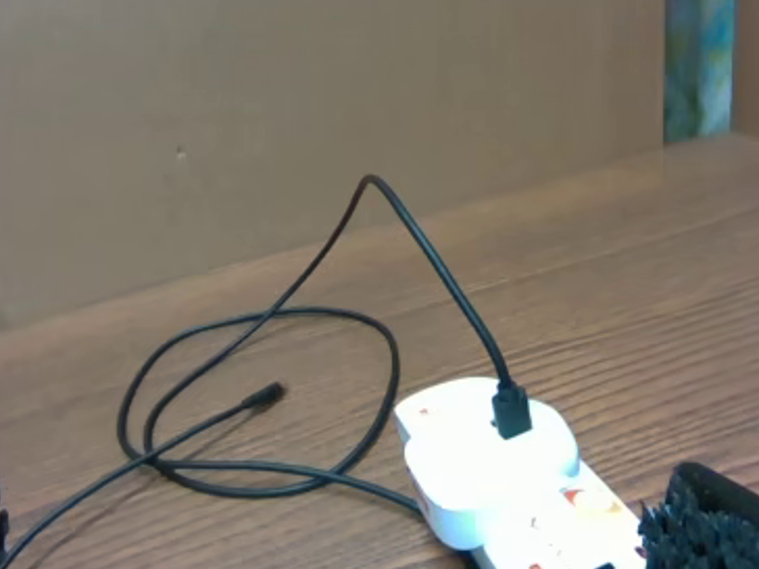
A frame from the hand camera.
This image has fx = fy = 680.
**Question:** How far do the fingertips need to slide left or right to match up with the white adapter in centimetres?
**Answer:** right: 7.2

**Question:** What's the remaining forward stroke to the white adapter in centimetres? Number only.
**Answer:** 13.0

